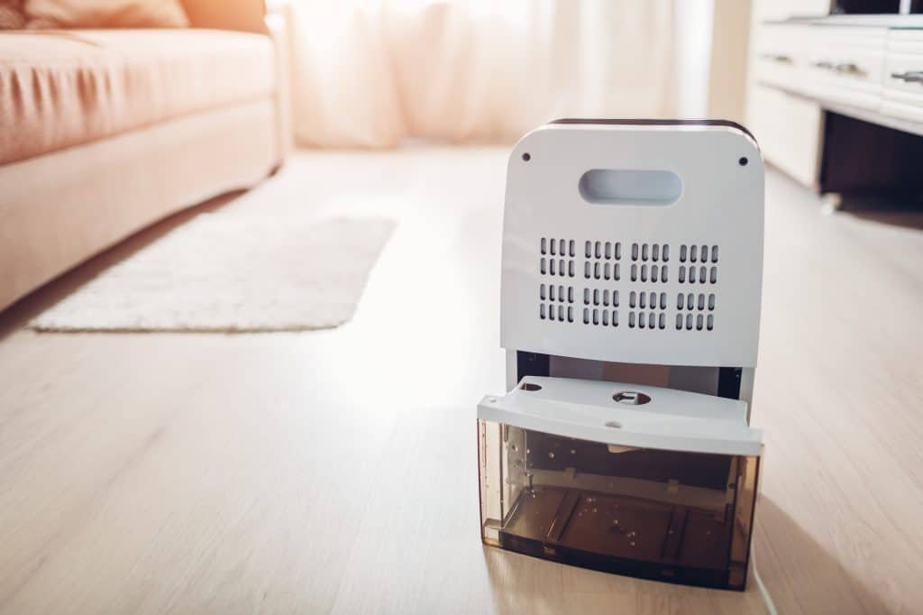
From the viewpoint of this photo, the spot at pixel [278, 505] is 1244 mm away.
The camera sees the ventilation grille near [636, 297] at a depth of 1135 mm.
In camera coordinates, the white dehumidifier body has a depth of 1151 mm.
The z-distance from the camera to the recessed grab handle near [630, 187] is 1142 mm.
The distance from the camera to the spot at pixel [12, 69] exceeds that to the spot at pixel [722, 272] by 561 mm.
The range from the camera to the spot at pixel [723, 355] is 1132 mm.
